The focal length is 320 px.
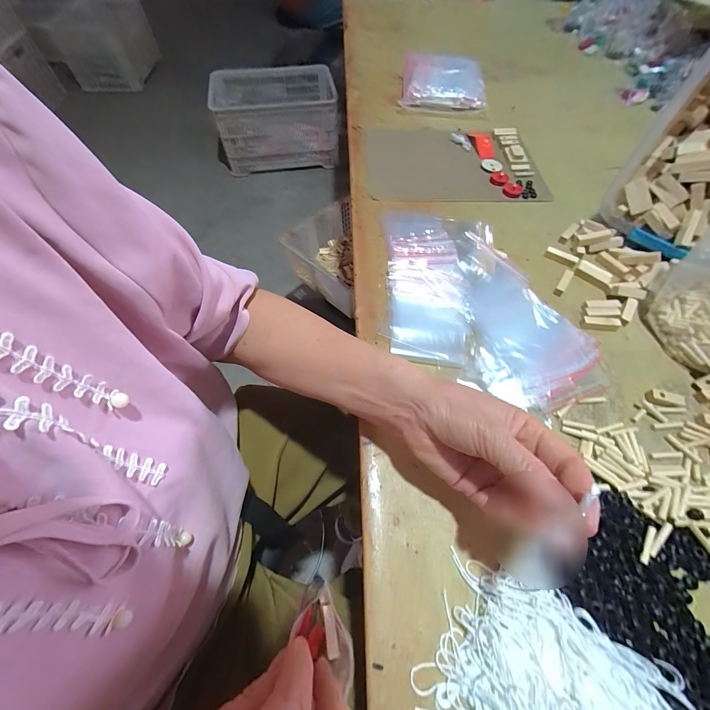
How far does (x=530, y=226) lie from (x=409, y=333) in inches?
11.24

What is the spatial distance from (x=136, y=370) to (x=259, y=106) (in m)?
2.27

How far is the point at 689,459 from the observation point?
0.30 m

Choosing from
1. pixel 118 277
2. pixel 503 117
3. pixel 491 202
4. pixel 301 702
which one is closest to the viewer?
pixel 301 702

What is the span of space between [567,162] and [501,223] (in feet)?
1.63

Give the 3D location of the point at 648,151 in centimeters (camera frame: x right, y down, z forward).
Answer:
(37.2, -25.8, 40.6)

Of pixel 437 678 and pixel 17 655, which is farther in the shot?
pixel 437 678

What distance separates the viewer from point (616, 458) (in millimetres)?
292

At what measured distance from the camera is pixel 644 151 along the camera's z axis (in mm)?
408

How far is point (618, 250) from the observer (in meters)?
0.43

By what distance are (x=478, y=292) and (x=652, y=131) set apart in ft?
0.96

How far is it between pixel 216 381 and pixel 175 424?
0.10 m

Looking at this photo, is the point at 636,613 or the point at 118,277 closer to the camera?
the point at 118,277

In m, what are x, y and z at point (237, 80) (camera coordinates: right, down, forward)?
(-0.727, -1.690, 1.974)

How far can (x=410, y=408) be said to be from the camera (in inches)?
9.51

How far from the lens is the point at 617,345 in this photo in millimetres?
368

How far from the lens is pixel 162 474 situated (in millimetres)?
242

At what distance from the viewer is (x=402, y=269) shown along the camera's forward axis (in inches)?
16.07

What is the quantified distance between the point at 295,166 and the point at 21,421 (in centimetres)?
210.6

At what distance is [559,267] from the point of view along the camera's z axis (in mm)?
424

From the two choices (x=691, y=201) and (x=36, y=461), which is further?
(x=691, y=201)

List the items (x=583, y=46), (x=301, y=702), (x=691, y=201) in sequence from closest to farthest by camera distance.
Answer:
(x=301, y=702) → (x=691, y=201) → (x=583, y=46)

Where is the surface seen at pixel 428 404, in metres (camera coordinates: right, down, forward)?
(0.053, 0.036, 0.232)
